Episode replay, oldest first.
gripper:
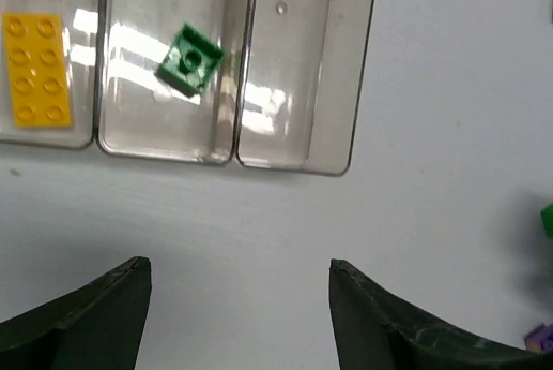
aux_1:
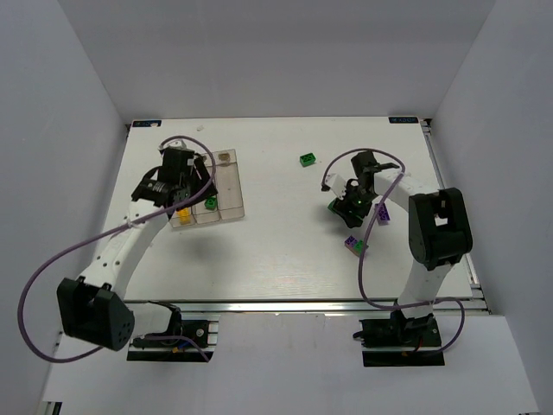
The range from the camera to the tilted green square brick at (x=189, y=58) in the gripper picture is 27.7cm.
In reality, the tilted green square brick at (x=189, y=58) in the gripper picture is 3.2cm wide.
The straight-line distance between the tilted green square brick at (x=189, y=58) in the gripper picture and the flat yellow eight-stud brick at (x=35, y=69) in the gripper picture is 9.4cm.
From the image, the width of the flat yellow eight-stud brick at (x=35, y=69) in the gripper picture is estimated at 3.3cm.
